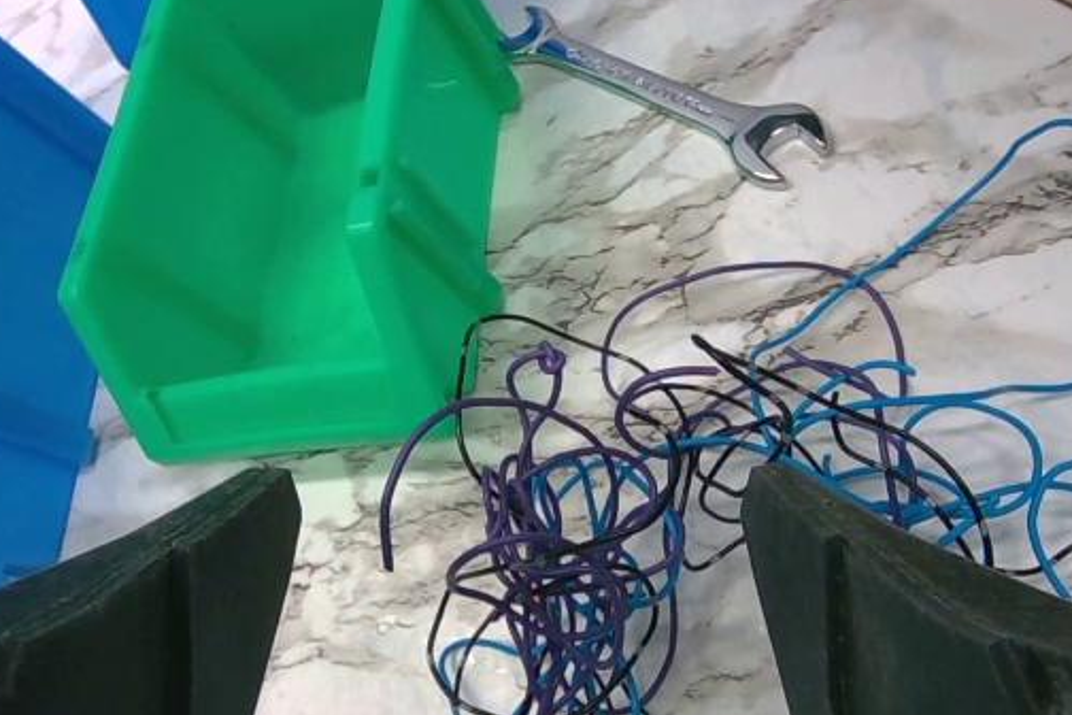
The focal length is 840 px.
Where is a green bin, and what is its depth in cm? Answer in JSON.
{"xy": [275, 288], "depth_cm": 33.6}
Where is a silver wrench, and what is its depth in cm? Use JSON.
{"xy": [751, 130], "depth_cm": 27.3}
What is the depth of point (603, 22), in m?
0.326
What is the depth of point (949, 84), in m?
0.257
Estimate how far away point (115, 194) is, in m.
0.275
